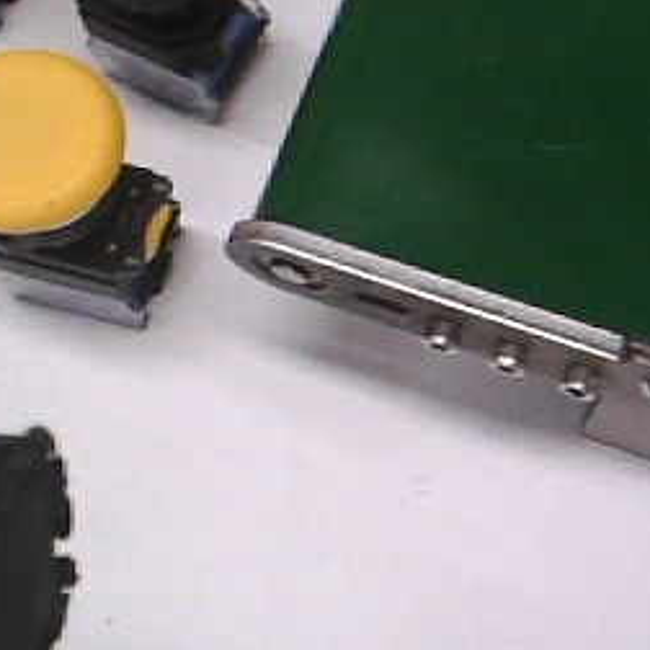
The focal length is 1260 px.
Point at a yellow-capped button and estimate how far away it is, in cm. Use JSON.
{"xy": [24, 130], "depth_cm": 24.3}
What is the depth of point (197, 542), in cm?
29.1
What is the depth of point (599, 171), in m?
0.26
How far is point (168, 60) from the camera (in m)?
0.30
